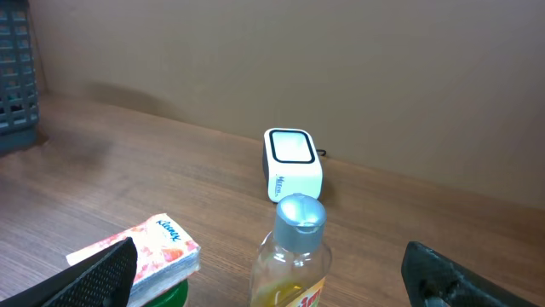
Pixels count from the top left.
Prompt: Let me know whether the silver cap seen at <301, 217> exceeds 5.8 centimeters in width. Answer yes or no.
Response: No

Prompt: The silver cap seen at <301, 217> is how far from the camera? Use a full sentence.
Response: The depth of the silver cap seen at <301, 217> is 16.6 centimeters.

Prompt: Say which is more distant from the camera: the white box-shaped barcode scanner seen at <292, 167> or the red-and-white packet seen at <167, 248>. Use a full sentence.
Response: Between the white box-shaped barcode scanner seen at <292, 167> and the red-and-white packet seen at <167, 248>, the greater distance from the camera belongs to the white box-shaped barcode scanner.

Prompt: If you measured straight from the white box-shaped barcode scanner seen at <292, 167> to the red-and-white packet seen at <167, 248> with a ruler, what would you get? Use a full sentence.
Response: Between the white box-shaped barcode scanner seen at <292, 167> and the red-and-white packet seen at <167, 248>, the distance is 27.4 centimeters.

